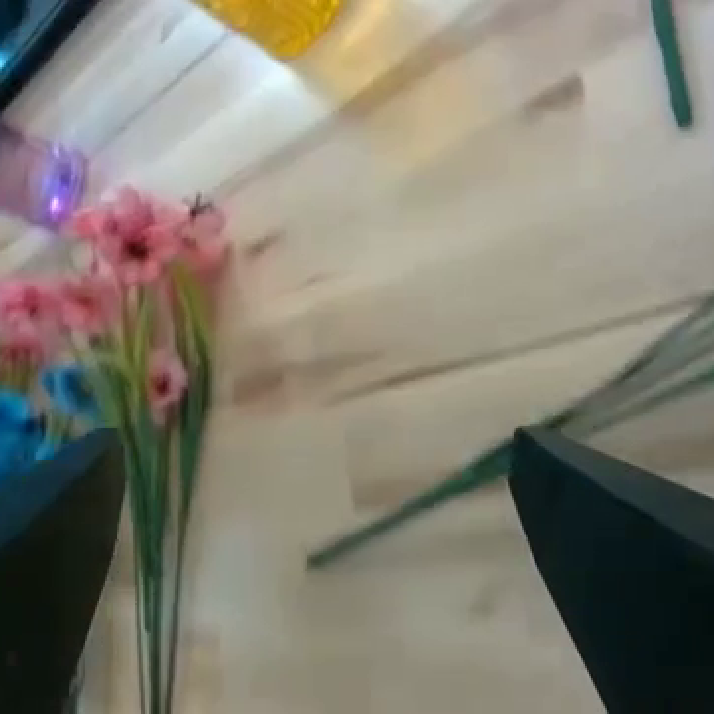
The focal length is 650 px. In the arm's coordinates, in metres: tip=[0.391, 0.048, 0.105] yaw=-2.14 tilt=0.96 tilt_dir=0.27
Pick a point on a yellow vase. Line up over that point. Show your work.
Yellow vase: pixel (286, 36)
Where the gripper would land: (598, 473)
Offset right in the image ~ -0.117 m
Offset up in the image ~ 0.207 m
Image right, in the arm's axes = (cos(yaw), sin(yaw)) = (cos(-2.14), sin(-2.14)) = (-0.539, -0.842)
Image up, in the arm's axes = (-sin(yaw), cos(yaw)) = (0.842, -0.539)
Move = offset right * image right + offset up * image up = -0.117 * (-0.539, -0.842) + 0.207 * (0.842, -0.539) = (0.237, -0.013) m
Goal = tip + move = (0.391, 0.048) + (0.237, -0.013) = (0.628, 0.035) m
Length of the move = sqrt(0.237**2 + (-0.013)**2) = 0.237 m
Lined up already (within 0.02 m)? 0.237 >= 0.02, so no
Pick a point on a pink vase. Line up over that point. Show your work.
Pink vase: pixel (0, 169)
Where the gripper would land: (598, 473)
Offset right in the image ~ -0.341 m
Offset up in the image ~ 0.206 m
Image right, in the arm's axes = (cos(yaw), sin(yaw)) = (cos(-2.14), sin(-2.14)) = (-0.539, -0.842)
Image up, in the arm's axes = (-sin(yaw), cos(yaw)) = (0.842, -0.539)
Move = offset right * image right + offset up * image up = -0.341 * (-0.539, -0.842) + 0.206 * (0.842, -0.539) = (0.357, 0.176) m
Goal = tip + move = (0.391, 0.048) + (0.357, 0.176) = (0.748, 0.224) m
Length of the move = sqrt(0.357**2 + 0.176**2) = 0.398 m
Lined up already (within 0.02 m)? 0.398 >= 0.02, so no
